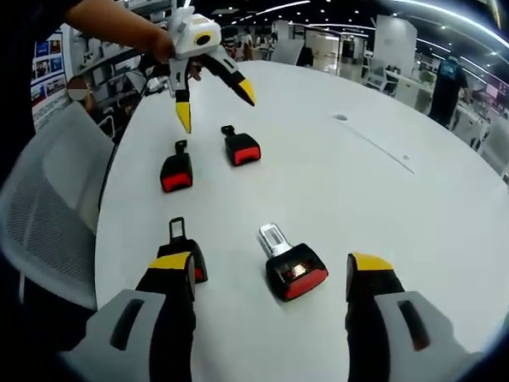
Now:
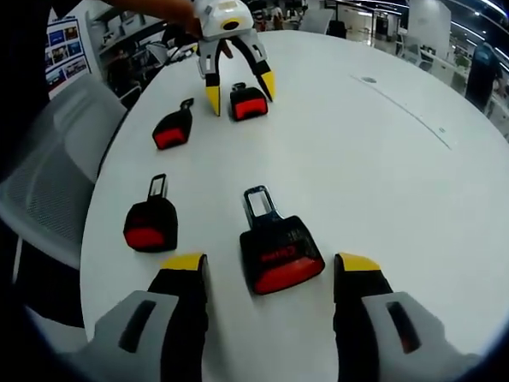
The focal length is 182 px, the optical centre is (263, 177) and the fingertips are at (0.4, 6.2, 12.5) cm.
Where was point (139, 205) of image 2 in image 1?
[168, 247]
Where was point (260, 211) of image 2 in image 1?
[274, 244]
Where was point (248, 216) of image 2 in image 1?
[265, 248]
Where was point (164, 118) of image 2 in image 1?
[166, 161]
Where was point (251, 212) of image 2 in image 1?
[267, 245]
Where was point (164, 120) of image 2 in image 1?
[166, 163]
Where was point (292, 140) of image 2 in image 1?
[286, 183]
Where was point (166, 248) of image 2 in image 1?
[200, 280]
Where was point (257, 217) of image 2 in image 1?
[273, 248]
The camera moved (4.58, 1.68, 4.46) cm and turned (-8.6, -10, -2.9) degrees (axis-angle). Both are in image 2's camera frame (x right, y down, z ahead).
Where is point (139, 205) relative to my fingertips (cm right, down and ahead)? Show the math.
In image 1: (168, 247)
Lens distortion: too large to triangulate
Depth by eye ≈ 14.5 cm
Right of the camera ≈ -12.1 cm
Down from the camera ≈ 2.7 cm
From the fingertips = (right, down, depth) − fingertips = (-12.1, 2.7, 14.5) − (0.4, 6.2, 12.5) = (-12.5, -3.5, 2.0) cm
Between the fingers? no
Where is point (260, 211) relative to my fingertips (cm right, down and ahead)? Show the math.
In image 1: (274, 244)
Lens distortion: small
With the camera's turn undone = (274, 244) rotated by (8.6, 10, 2.9) degrees = (303, 217)
Shift in x = 303 − 260 = 43 px
Pixels from centre = 303 − 263 = 40 px
Depth = (focal length × move right − pixels from centre × move ahead) ÷ shift = (182 × 4.58 − 40 × 4.46) ÷ 43 = (833.56 − 178.4) ÷ 43 = 655.16 ÷ 43 = 15.2 cm
Right of the camera = (x − centre x) × depth ÷ focal length = (260 − 263) × 15.2 ÷ 182 = -0.3 cm
Down from the camera = (y − centre y) × depth ÷ focal length = (211 − 177) × 15.2 ÷ 182 = 2.8 cm
From the fingertips = (right, down, depth) − fingertips = (-0.3, 2.8, 15.2) − (0.4, 6.2, 12.5) = (-0.7, -3.4, 2.7) cm
Between the fingers? no
